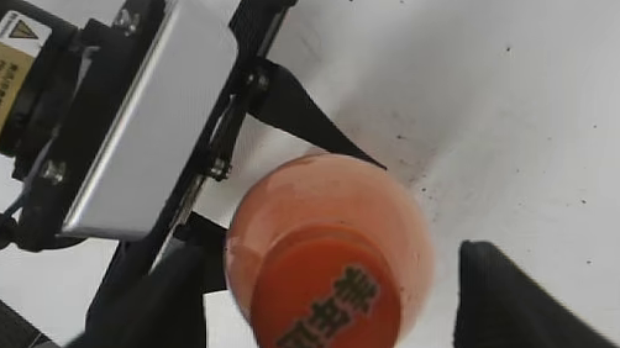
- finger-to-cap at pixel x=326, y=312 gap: 7 millimeters.
